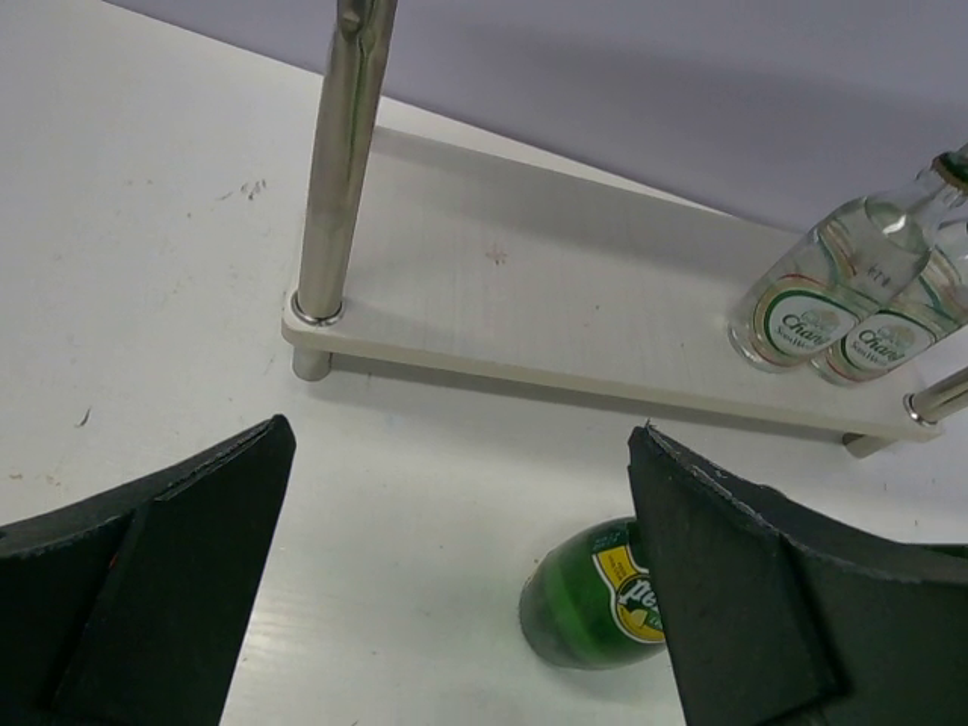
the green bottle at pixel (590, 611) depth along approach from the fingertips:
0.2 inches
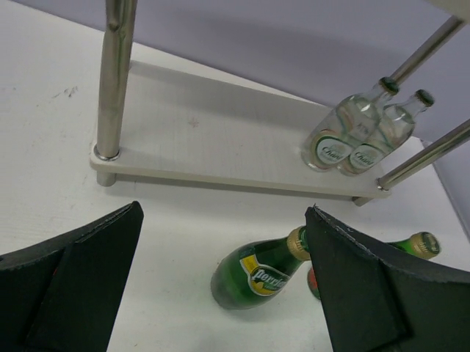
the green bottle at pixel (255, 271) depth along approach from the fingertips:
1.1 inches
